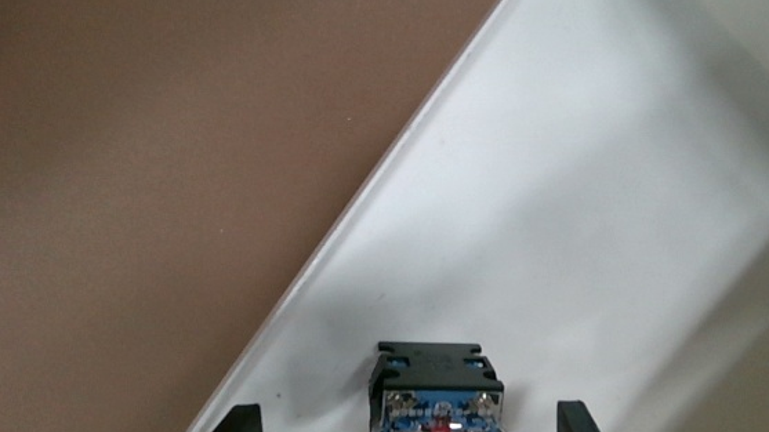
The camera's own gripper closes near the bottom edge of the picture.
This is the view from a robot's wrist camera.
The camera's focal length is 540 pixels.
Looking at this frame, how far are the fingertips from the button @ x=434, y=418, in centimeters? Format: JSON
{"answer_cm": 2.1}
